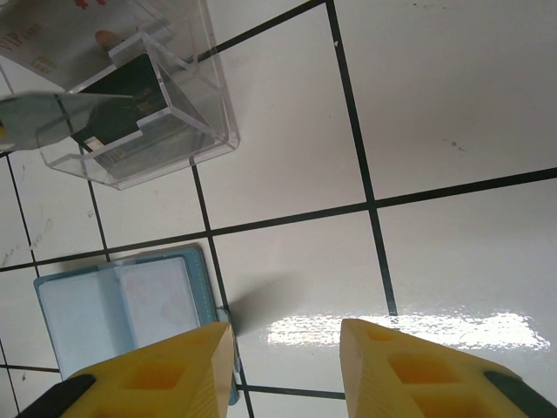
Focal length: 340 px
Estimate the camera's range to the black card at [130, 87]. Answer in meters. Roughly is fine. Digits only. 0.17
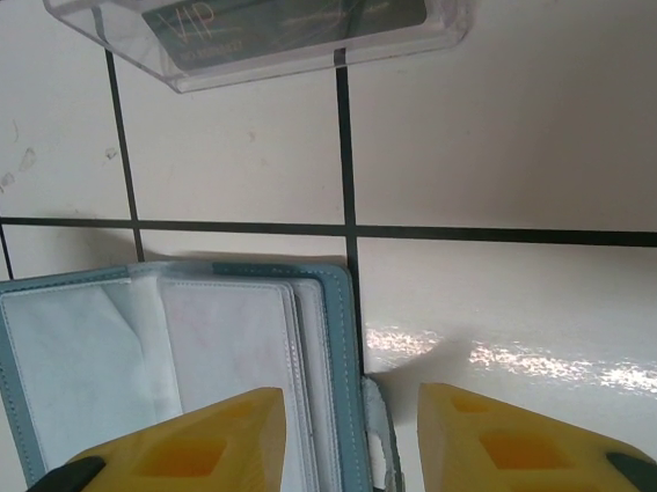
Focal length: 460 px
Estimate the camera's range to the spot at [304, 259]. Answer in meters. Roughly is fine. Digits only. 0.16
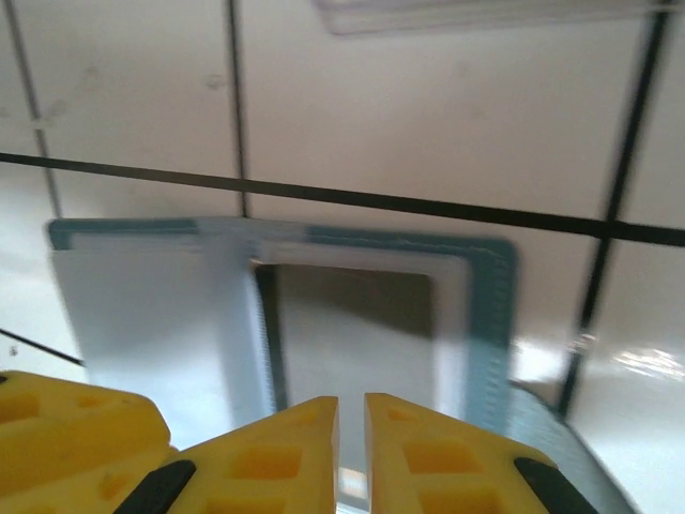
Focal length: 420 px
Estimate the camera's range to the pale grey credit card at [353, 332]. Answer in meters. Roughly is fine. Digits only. 0.12
